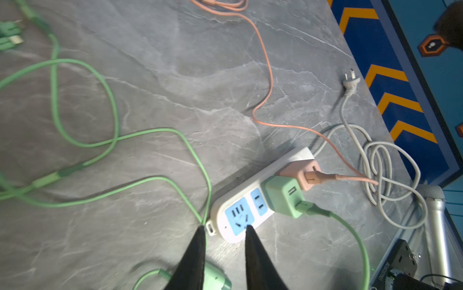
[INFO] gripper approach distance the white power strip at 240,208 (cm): 9.1
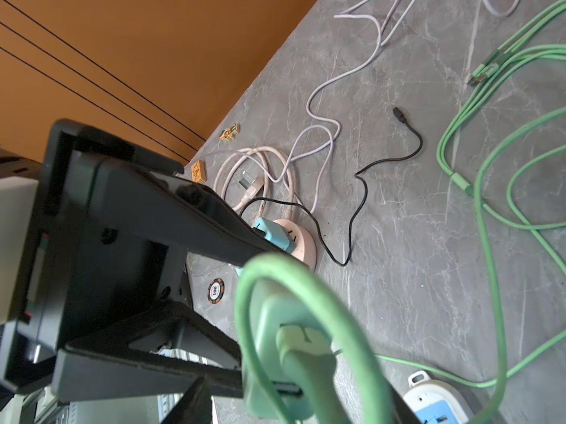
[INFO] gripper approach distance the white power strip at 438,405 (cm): 7.7
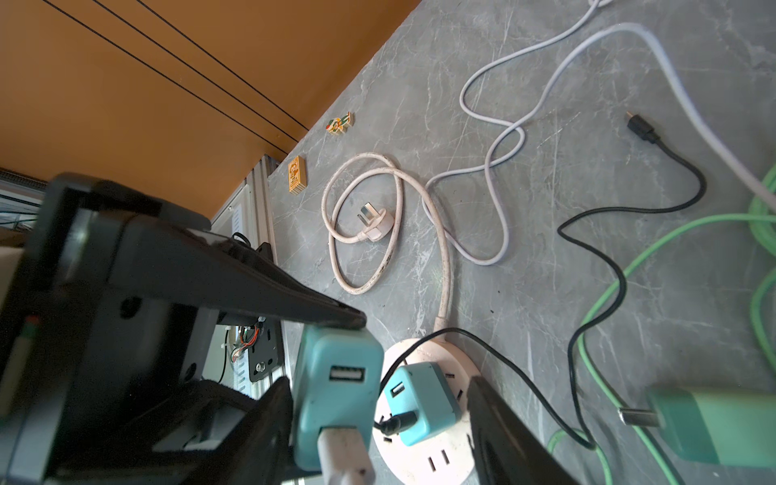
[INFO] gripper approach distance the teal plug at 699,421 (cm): 1.6
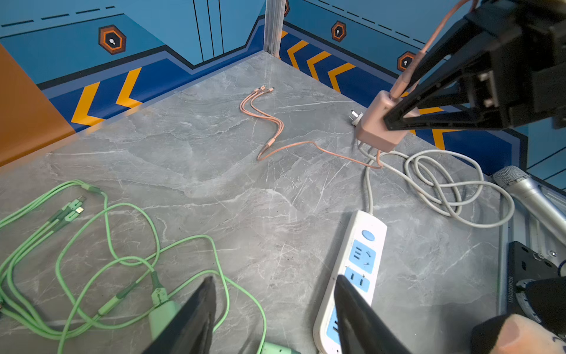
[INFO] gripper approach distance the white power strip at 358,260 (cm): 13.7
